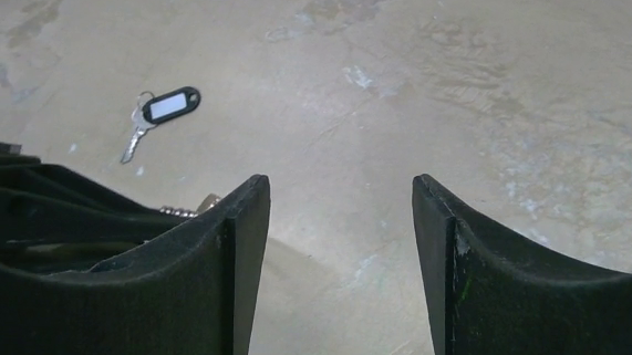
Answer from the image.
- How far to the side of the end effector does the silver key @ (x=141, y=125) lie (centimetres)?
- 16.2 cm to the left
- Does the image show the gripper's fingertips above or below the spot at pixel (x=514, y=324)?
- above
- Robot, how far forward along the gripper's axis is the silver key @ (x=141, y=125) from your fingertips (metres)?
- 0.144 m
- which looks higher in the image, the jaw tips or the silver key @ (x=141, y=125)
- the silver key @ (x=141, y=125)
